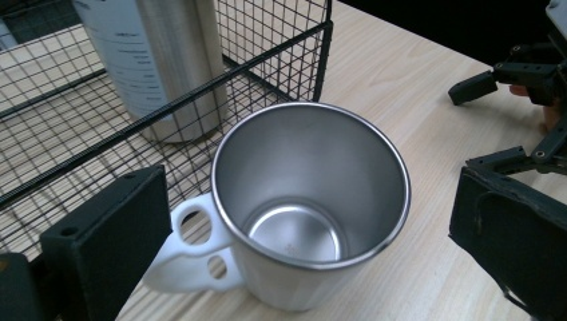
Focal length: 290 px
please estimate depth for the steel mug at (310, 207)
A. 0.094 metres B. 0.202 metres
B.
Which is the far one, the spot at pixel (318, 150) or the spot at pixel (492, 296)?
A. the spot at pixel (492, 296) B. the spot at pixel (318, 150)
A.
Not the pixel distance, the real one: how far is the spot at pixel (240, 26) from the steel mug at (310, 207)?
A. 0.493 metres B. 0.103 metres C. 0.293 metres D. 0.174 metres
C.
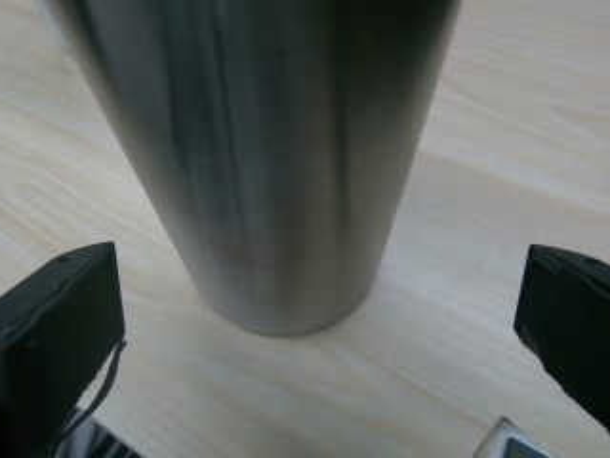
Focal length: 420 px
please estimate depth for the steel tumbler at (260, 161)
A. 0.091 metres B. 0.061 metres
A.
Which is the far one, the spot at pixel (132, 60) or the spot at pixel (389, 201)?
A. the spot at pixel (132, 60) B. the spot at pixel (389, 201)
B.
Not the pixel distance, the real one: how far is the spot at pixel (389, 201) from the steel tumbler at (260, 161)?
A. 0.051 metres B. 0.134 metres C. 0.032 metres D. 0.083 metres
A.
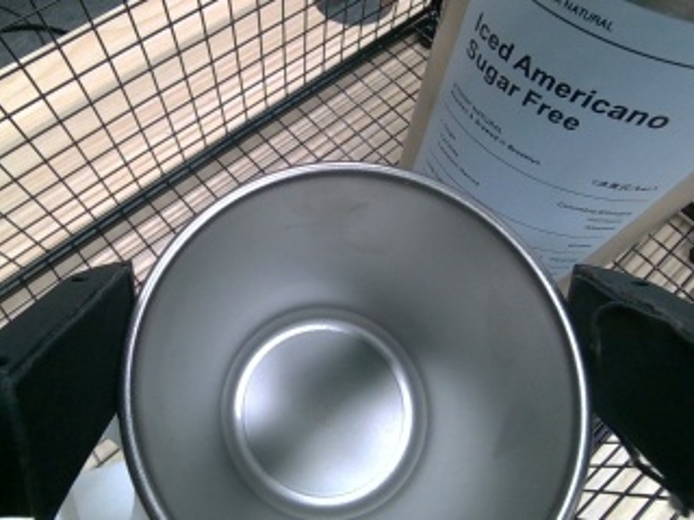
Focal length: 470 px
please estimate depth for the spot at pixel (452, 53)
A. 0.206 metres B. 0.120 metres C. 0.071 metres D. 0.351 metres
B.
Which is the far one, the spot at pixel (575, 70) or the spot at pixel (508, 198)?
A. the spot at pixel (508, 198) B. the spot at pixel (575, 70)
A.
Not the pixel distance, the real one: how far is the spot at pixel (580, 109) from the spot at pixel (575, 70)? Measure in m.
0.009 metres
